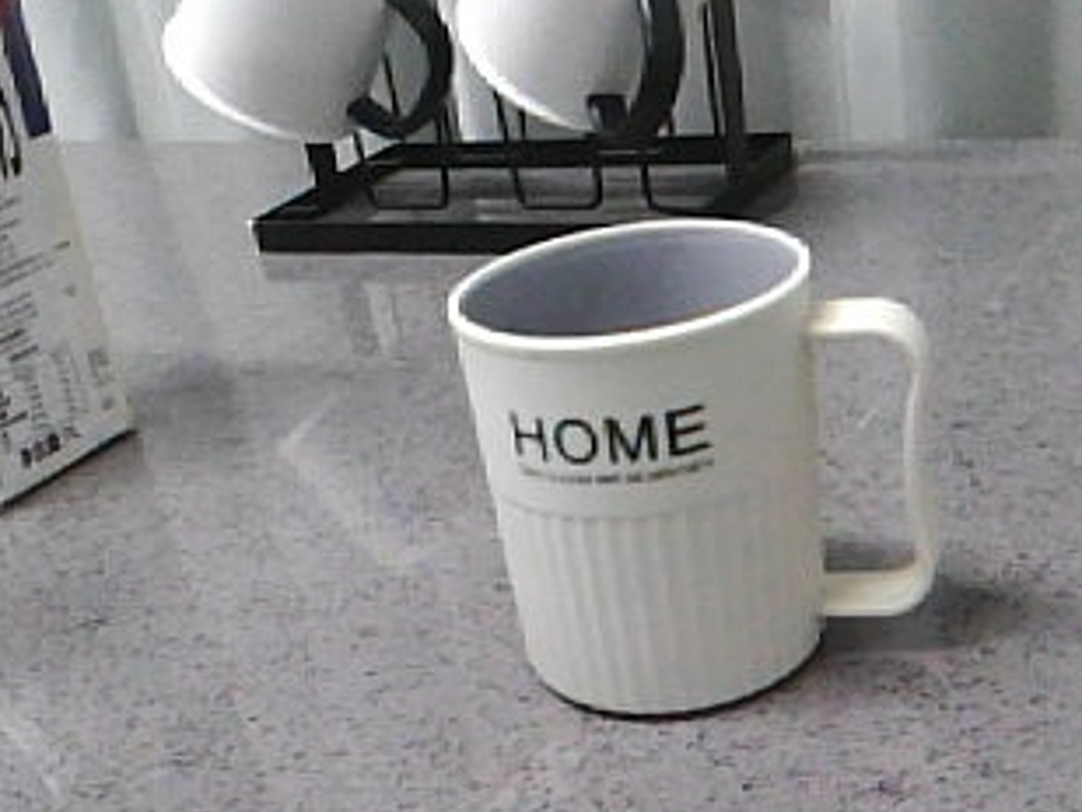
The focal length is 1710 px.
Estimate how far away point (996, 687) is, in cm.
38.4
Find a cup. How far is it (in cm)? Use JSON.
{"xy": [656, 519], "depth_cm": 35.5}
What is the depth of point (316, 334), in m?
0.687
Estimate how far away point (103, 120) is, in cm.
109.5
